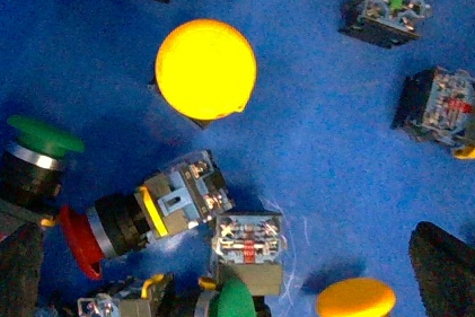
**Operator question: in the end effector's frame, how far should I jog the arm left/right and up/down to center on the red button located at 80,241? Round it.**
It's 5 cm left and 6 cm down in the gripper's frame.

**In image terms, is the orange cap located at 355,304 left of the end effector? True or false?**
False

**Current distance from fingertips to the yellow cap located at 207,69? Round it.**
My estimate: 7 cm.

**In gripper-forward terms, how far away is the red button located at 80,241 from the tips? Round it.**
About 7 cm along the axis.

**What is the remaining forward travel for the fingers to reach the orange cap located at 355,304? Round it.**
About 6 cm.

